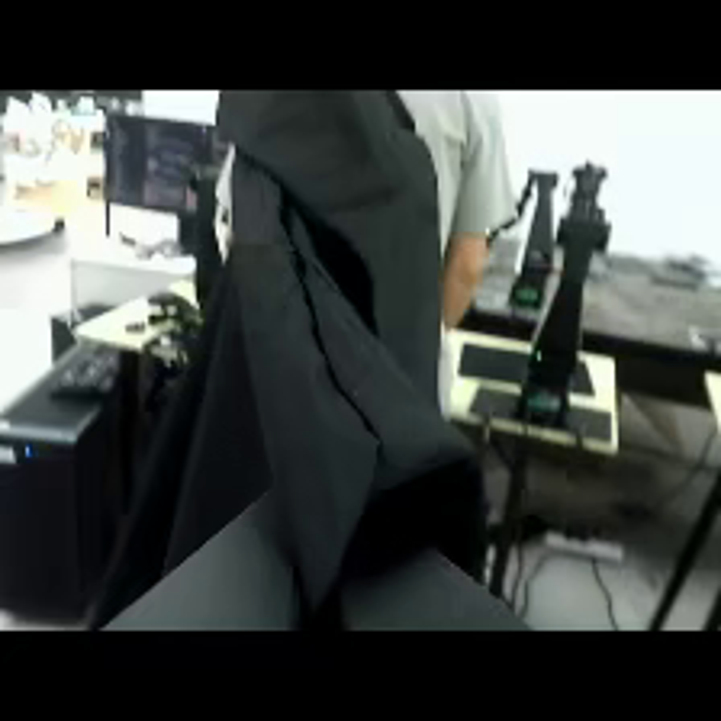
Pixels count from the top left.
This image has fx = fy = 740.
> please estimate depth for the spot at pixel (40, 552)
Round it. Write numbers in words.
one hundred seventy-three centimetres
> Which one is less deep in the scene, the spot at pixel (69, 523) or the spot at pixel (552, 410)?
the spot at pixel (552, 410)
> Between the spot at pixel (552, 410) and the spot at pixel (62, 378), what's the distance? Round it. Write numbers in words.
one hundred twenty centimetres
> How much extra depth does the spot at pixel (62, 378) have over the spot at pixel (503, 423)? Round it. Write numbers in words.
thirty-seven centimetres
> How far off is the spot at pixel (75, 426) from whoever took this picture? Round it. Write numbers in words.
one hundred sixty-six centimetres
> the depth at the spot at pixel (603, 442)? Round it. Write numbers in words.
one hundred forty centimetres
